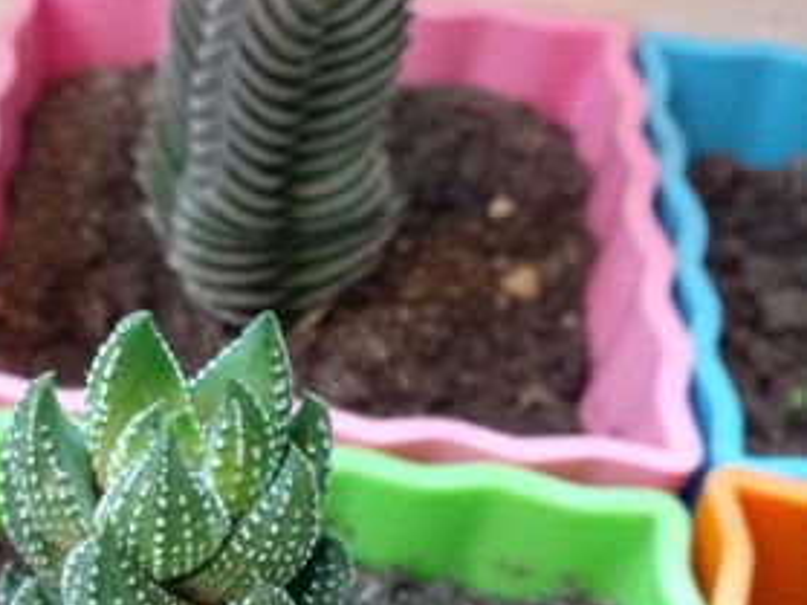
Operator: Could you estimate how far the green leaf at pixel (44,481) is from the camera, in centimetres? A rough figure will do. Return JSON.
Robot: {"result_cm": 26}
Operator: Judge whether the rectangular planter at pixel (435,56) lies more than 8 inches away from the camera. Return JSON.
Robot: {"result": true}
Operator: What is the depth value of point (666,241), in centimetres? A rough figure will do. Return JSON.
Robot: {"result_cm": 36}
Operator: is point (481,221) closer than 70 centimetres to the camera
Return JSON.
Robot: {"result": true}
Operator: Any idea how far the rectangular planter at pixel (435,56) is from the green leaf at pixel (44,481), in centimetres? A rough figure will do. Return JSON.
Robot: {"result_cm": 15}
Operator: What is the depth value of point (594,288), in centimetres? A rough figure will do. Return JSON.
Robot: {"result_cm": 37}
